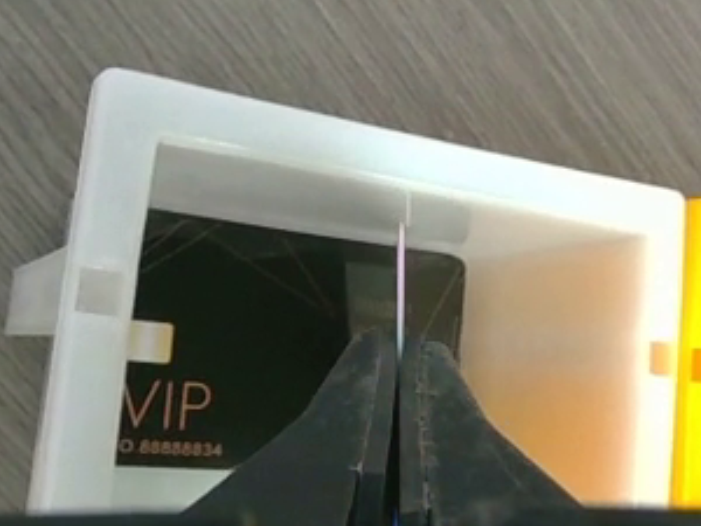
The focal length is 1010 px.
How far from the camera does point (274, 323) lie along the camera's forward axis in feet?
0.75

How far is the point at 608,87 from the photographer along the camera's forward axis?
0.963 ft

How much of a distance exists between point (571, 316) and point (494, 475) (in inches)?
5.02

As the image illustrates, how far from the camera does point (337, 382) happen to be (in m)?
0.12

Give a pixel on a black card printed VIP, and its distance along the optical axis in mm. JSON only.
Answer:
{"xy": [202, 344], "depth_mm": 222}

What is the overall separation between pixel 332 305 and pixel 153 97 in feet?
0.28

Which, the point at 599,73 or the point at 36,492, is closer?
the point at 36,492

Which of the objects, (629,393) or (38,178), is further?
(38,178)

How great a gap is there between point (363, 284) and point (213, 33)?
0.07m

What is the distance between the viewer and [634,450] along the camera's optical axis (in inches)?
7.79

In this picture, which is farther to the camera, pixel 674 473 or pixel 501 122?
pixel 501 122

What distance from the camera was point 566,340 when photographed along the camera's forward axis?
21.6cm

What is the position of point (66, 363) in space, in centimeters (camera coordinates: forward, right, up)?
(15.4, -4.2, -1.5)

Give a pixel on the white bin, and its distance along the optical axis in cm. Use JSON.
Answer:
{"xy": [101, 286], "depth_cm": 15.8}

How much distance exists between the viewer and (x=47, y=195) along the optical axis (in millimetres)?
229

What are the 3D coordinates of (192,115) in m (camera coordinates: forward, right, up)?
(0.166, -0.025, 0.024)

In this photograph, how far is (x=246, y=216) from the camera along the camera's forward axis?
221 millimetres

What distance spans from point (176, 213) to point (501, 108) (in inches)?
4.06

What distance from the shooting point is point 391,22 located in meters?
0.27
